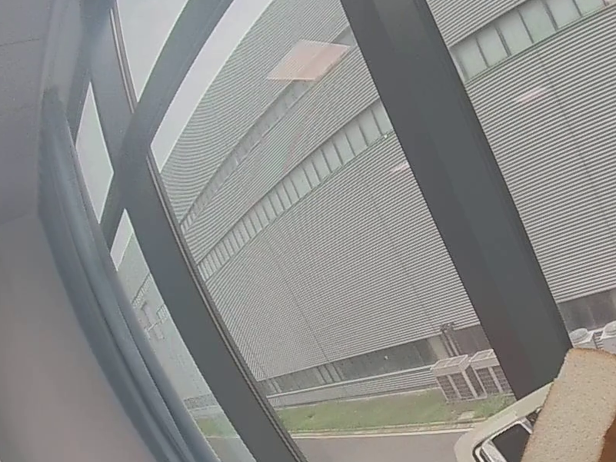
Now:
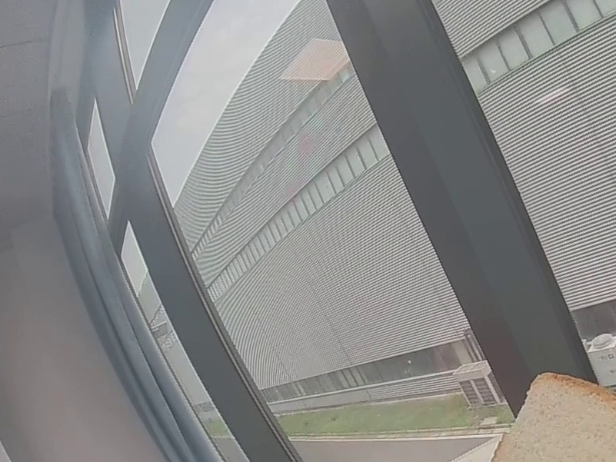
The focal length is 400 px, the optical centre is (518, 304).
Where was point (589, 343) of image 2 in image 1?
[570, 336]
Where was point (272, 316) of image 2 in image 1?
[279, 313]
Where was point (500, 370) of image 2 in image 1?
[505, 356]
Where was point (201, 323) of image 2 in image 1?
[203, 320]
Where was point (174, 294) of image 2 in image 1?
[177, 292]
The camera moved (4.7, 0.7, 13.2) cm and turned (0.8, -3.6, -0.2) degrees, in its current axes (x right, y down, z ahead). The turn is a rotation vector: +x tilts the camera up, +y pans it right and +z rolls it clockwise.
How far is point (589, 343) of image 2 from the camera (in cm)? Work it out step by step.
Match in image 1: (570, 336)
Lens distortion: small
Corrected for the turn = (570, 336) rotated by (-0.8, 3.6, 0.2) degrees = (596, 342)
Parallax in x = 596 − 589 = 7 px, too small to triangulate
Depth ≈ 63.4 cm
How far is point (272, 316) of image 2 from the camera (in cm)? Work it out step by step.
Match in image 1: (279, 313)
Lens distortion: too large to triangulate
Depth ≈ 112.7 cm
